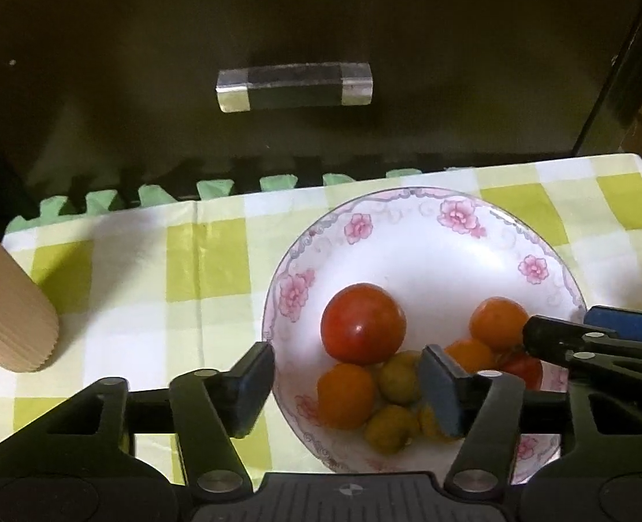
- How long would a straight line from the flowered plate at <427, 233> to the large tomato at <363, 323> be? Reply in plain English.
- The actual distance between the flowered plate at <427, 233> and the large tomato at <363, 323> is close to 8.9cm.
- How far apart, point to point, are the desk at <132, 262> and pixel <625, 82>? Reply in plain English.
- The distance separating the desk at <132, 262> and pixel <625, 82> is roughly 37.5cm.
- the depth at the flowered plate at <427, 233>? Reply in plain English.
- The range from the camera to the flowered plate at <427, 233> is 26.5cm.
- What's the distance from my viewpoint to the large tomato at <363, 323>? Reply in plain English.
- The camera is separated from the large tomato at <363, 323> by 20.4cm.
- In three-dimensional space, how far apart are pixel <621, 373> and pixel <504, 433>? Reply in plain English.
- The straight-line distance between pixel <621, 373> and pixel <504, 433> is 4.8cm.
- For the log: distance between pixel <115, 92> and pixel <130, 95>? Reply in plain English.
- The vector from pixel <115, 92> to pixel <130, 95> has a length of 1.0cm.
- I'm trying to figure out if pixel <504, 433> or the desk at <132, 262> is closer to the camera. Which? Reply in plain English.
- Of pixel <504, 433> and the desk at <132, 262>, the shallower in depth is pixel <504, 433>.
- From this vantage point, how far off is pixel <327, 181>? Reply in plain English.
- As far as I can tell, pixel <327, 181> is 30.6cm from the camera.
